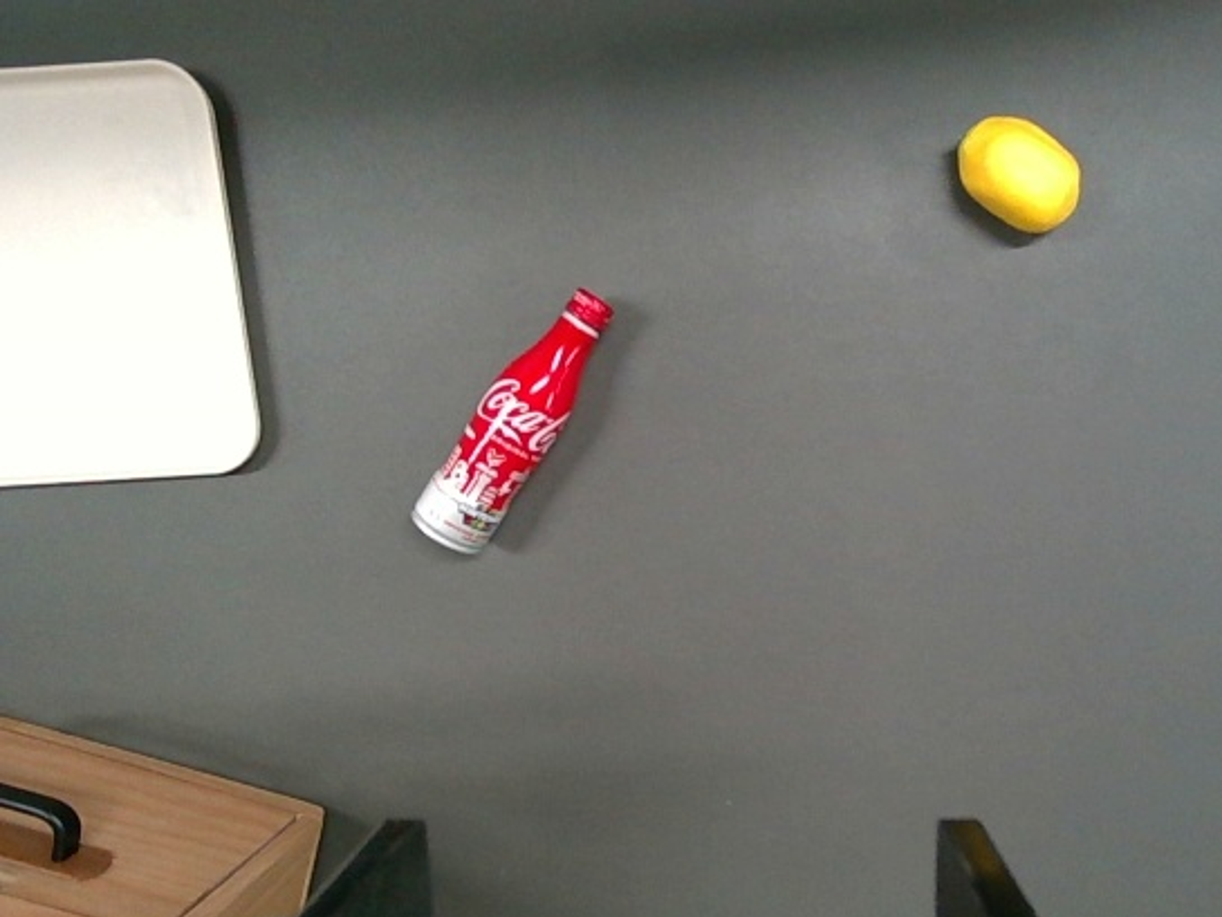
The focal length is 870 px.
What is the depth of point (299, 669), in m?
0.637
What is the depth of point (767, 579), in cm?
62.1
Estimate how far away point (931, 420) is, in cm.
60.0
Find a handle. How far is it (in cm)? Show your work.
Position in the image: (48, 808)
Edge pixels: (16, 787), (78, 849)
Apparent span = √((78 - 16)² + (849 - 787)²) = 88 px
Real span ≈ 5.3 cm
Distance = focal length · real span / apparent span = 870 · 5.3 / 88 = 52.4 cm
